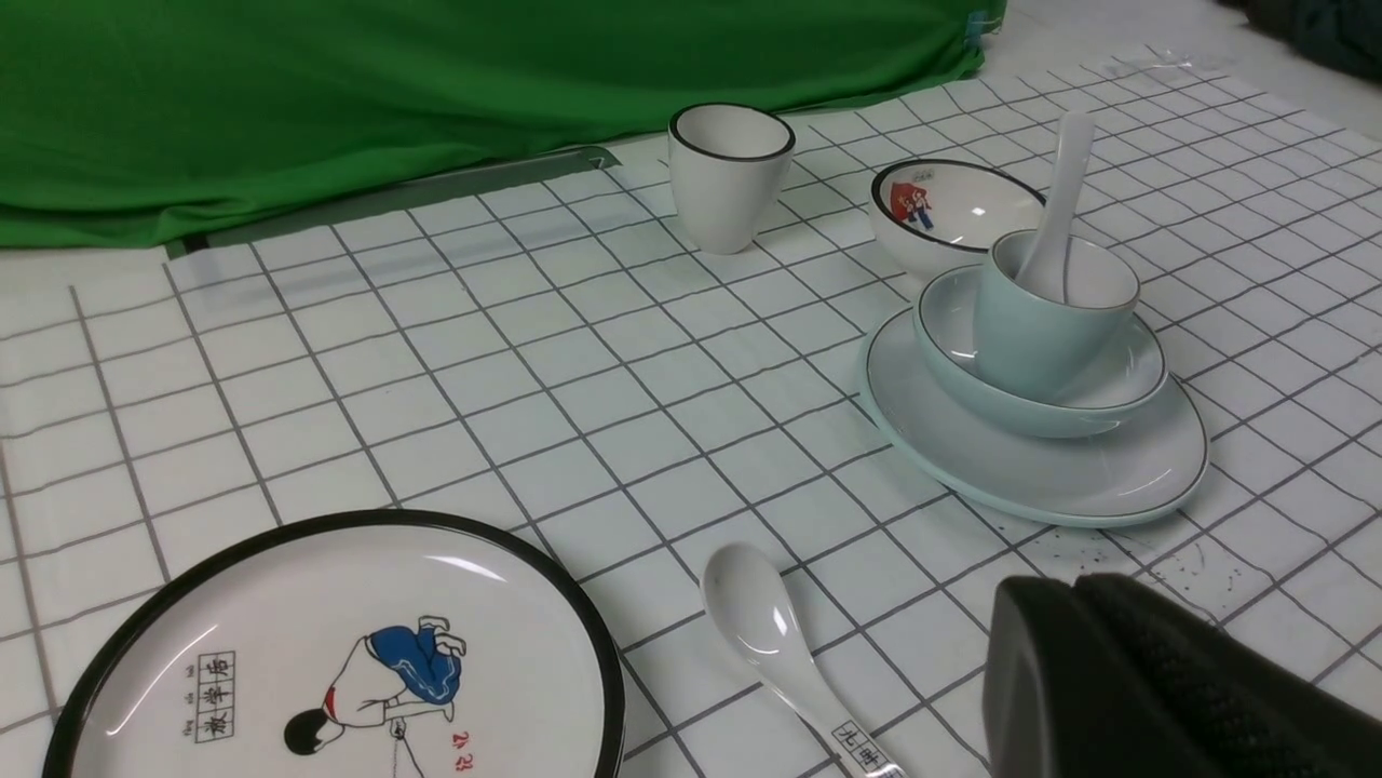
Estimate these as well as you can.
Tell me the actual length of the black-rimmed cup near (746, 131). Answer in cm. About 10cm.
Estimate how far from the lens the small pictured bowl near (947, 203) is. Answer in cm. Estimated at 65cm.
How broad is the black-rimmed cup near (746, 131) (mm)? It's about 68mm across.
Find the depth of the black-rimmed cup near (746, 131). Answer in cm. Its depth is about 63cm.
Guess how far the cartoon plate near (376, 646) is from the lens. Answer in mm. Estimated at 376mm.
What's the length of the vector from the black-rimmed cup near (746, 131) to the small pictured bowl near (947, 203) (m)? Roughly 0.14m in a straight line.
